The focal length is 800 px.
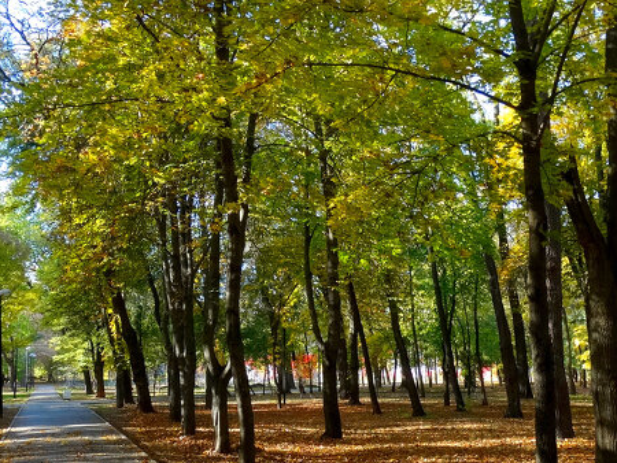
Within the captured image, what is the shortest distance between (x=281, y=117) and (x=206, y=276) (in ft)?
15.8

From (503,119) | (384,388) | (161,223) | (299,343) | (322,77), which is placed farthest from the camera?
(384,388)

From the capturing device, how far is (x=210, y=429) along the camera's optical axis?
905 inches

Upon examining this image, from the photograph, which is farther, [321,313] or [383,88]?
[321,313]

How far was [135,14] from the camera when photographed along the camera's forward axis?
37.0ft

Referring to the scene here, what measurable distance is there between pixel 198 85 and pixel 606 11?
563 cm

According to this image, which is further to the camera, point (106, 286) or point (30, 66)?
point (106, 286)

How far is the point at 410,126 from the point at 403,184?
806mm

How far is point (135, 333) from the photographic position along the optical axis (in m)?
34.4

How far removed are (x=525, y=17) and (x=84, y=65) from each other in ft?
22.2

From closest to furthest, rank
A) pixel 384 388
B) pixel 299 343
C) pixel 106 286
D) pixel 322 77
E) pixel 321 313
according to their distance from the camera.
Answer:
pixel 322 77, pixel 106 286, pixel 321 313, pixel 299 343, pixel 384 388

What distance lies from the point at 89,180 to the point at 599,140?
10111 millimetres

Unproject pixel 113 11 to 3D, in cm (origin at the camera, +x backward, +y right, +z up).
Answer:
(-1130, -269, 304)

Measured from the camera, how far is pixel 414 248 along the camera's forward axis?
68.0 feet

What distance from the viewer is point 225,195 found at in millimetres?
14248

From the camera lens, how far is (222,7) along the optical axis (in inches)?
482

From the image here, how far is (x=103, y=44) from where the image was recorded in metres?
12.9

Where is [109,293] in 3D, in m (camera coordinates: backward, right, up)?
(-26.99, -6.62, -2.09)

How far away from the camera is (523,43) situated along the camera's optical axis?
377 inches

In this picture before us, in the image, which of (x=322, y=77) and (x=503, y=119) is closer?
(x=322, y=77)

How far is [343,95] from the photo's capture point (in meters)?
10.2

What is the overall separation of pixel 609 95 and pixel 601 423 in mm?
5059

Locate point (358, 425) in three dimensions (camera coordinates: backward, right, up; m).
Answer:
(-23.98, 1.53, -5.86)
